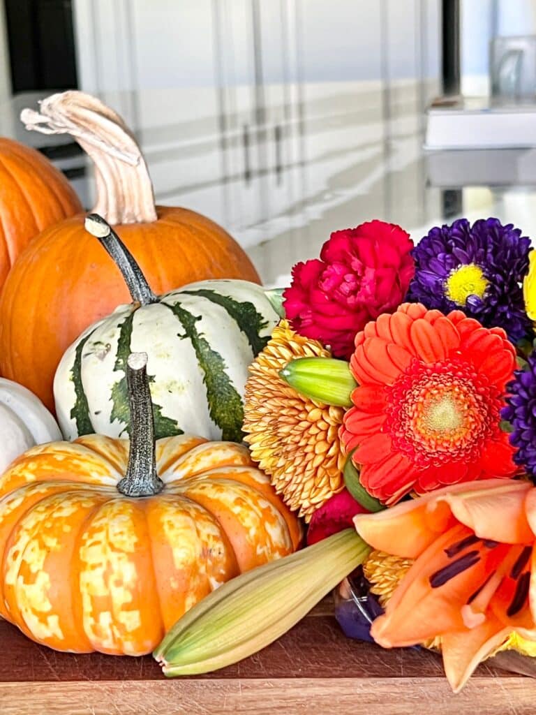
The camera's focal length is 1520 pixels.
In this image, the depth of the pink carnation at column 350, row 284 is roughly 61.7cm.
From one end to the other, the pink carnation at column 350, row 284 is roughly 5.9cm.
The Euclidean distance from the yellow-orange chrysanthemum at column 292, row 426 to the white and green striped gourd at column 176, row 351 measures 14.8cm.
The longest side of the yellow-orange chrysanthemum at column 292, row 426 is approximately 8.0cm.
Taking depth into account, the orange gerbera daisy at column 428, row 402 and the pointed green bud at column 258, row 606 are 10.1cm apart.
The real-world length of the pointed green bud at column 258, row 606 comes to approximately 8.9cm.
The real width of the white and green striped gourd at column 176, row 351 is roughly 11.8cm.
The real width of the pointed green bud at column 258, row 606 is roughly 2.7cm.
